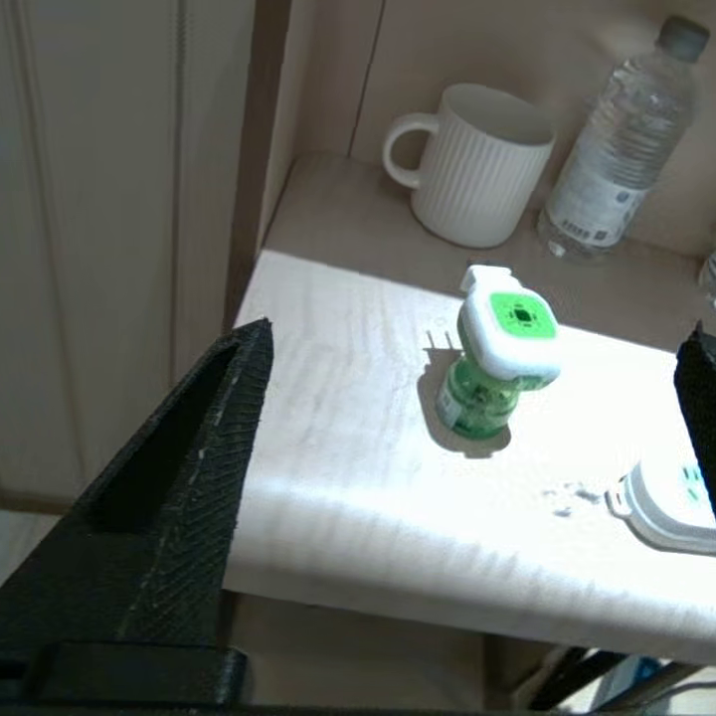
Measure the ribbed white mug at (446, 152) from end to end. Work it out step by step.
Real span ≈ 11.3 cm
Edges: (390, 126), (531, 191)
Span in the image = √((531 - 390)² + (191 - 126)²) = 155 px
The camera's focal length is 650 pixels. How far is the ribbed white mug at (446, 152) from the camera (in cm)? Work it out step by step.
Distance from the camera = focal length · real span / span in the image = 650 · 11.3 / 155 = 47.4 cm
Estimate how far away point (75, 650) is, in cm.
6.2
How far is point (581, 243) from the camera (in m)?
0.52
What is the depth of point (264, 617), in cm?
98.2
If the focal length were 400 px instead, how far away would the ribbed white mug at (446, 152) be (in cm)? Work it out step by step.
Distance from the camera = focal length · real span / span in the image = 400 · 11.3 / 155 = 29.2 cm
